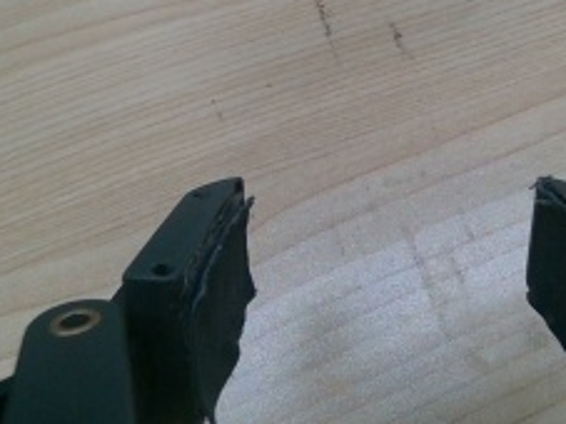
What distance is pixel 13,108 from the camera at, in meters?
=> The camera is 0.196 meters from pixel 13,108.
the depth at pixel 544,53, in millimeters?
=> The camera is 161 millimeters from pixel 544,53.
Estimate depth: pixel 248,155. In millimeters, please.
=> It's roughly 171 millimeters from the lens.
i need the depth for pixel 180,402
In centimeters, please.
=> Approximately 7.7 centimeters.
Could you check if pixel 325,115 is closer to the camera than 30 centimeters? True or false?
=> True
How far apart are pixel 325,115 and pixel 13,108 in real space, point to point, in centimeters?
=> My estimate is 11.0 centimeters.
